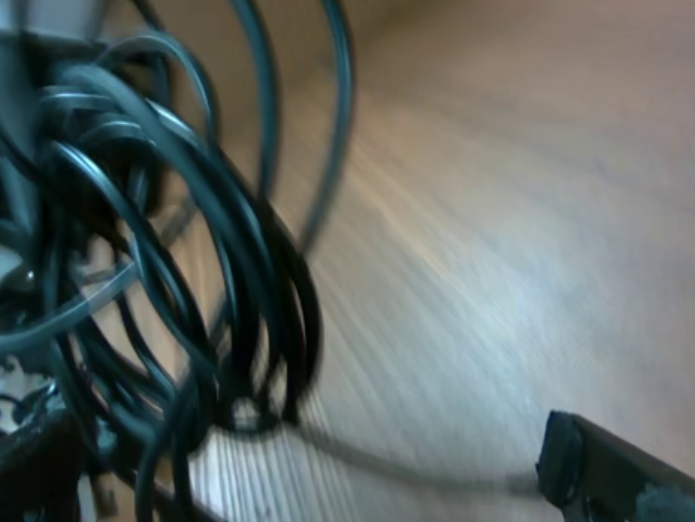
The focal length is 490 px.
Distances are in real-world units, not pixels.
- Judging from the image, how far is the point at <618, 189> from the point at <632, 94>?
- 11.1 centimetres.
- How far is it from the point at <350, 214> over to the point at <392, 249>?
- 8.1 centimetres.
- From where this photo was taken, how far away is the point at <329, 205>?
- 51.2 centimetres.
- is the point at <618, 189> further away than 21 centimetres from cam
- Yes.
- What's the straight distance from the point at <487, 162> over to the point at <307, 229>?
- 18.7 centimetres.
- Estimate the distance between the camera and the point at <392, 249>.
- 42.3 centimetres.
